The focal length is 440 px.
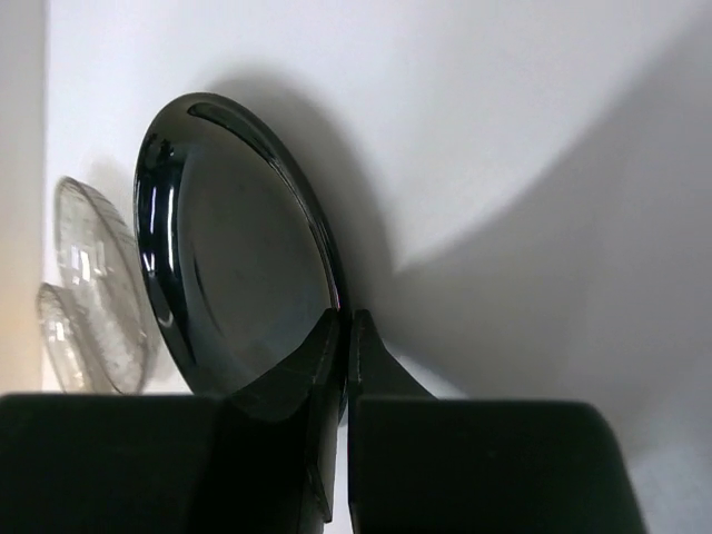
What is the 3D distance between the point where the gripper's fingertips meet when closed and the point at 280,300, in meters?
0.03

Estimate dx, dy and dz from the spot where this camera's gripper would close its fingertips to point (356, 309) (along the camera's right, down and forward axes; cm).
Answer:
(0.3, -0.3, 0.2)

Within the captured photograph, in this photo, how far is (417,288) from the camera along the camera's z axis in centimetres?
13.1

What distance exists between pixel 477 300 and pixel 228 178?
0.349ft

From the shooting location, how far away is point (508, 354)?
0.379 feet

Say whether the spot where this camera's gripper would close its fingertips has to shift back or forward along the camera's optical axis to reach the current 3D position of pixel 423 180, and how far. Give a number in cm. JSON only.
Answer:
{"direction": "back", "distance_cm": 2.9}

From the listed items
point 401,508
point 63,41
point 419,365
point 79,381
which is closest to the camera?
point 401,508

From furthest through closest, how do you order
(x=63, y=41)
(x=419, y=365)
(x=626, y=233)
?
(x=63, y=41) → (x=419, y=365) → (x=626, y=233)

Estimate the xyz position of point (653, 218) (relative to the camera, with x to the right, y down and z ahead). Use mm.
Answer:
(57, -9, 86)

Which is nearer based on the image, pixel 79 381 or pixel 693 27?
pixel 693 27

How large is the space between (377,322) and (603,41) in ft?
0.32

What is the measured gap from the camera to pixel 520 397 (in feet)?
0.38

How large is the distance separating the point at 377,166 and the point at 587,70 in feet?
0.20

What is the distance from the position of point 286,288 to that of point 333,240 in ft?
0.11

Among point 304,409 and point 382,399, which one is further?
point 304,409

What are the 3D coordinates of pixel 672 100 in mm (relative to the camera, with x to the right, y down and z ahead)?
(57, -30, 80)

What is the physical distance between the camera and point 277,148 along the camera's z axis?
0.462 ft

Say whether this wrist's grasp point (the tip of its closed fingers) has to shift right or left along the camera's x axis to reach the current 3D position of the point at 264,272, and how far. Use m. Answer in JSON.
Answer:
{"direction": "left", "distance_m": 0.033}

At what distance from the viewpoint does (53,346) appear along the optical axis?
0.45m

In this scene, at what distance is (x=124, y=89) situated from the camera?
0.755ft

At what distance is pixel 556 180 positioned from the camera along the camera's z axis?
0.318 feet

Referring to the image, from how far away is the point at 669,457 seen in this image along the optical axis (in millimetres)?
95

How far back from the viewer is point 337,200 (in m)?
0.14

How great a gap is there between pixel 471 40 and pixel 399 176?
0.04 meters

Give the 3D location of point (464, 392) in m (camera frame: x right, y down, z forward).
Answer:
(0.029, 0.038, 0.128)

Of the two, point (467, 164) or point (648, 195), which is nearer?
point (648, 195)

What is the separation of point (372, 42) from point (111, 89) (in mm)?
190
